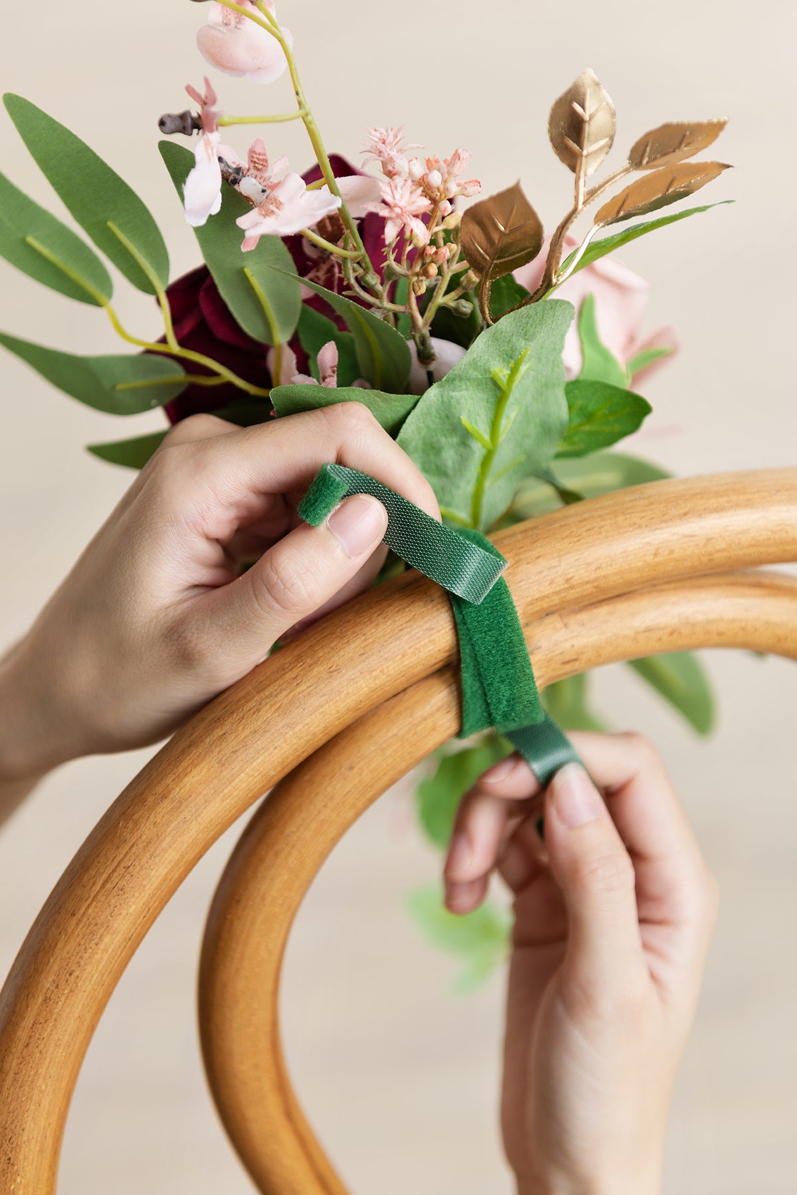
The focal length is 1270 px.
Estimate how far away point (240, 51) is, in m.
0.307
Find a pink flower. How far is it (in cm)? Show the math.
Location: (608, 307)
Opposite edges: (539, 253), (665, 358)
Size in the image = sqrt((665 - 539)**2 + (358 - 253)**2) = 164 px
Actual size ~ 5.2 cm
Distance = focal length * actual size / size in the image = 1270 * 5.2 / 164 = 40.3 cm
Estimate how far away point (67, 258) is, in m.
0.353
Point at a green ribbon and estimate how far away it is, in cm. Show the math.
Location: (473, 615)
Opposite edges: (342, 465), (564, 764)
Size in the image = sqrt((564 - 342)**2 + (764 - 465)**2) = 372 px
Actual size ~ 10.0 cm
Distance = focal length * actual size / size in the image = 1270 * 10.0 / 372 = 34.1 cm
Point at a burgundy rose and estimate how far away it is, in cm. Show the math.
Location: (226, 334)
Opposite edges: (164, 407), (357, 171)
Size in the image = sqrt((357 - 164)**2 + (407 - 171)**2) = 305 px
Actual size ~ 8.9 cm
Distance = focal length * actual size / size in the image = 1270 * 8.9 / 305 = 37.1 cm
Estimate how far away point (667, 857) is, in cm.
47.6
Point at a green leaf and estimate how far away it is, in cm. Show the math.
Location: (493, 412)
Opposite edges: (445, 506), (556, 300)
Size in the image = sqrt((556 - 445)**2 + (506 - 300)**2) = 234 px
Actual size ~ 6.3 cm
Distance = focal length * actual size / size in the image = 1270 * 6.3 / 234 = 34.2 cm
